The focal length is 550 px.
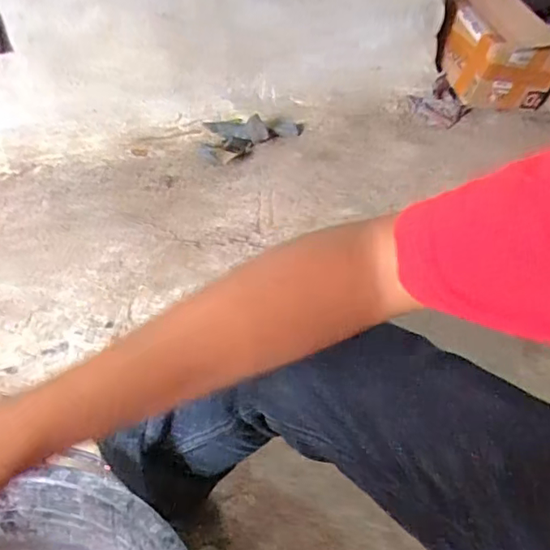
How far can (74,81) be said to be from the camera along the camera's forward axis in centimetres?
140.0

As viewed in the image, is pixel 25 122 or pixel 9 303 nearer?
pixel 9 303

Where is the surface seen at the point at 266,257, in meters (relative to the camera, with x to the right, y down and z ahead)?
(-0.005, -0.010, 0.324)

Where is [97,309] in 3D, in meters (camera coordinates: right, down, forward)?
(-0.336, 0.065, 1.051)

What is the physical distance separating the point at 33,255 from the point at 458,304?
109.0cm

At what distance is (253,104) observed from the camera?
1485 mm

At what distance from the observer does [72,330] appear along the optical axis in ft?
3.305

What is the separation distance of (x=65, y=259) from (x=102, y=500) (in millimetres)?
715

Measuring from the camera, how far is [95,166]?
4.793 feet

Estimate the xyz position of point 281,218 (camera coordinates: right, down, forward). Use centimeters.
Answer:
(1.6, -13.0, 127.5)

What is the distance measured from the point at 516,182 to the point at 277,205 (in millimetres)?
1013

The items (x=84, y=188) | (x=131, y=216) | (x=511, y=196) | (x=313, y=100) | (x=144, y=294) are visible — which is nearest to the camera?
(x=511, y=196)

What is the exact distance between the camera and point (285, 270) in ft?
1.043

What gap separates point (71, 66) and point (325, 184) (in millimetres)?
692

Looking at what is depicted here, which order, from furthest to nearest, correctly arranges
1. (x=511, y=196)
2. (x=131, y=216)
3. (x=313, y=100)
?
(x=313, y=100), (x=131, y=216), (x=511, y=196)

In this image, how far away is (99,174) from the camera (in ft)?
4.714

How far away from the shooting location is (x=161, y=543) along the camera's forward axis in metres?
0.525

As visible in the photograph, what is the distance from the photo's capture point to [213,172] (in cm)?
137.0

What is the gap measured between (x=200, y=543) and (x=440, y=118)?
52.47 inches

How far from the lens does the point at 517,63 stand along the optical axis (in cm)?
153.4

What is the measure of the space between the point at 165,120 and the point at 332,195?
51.2 centimetres

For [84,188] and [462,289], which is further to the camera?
[84,188]

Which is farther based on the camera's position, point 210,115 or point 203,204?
point 210,115
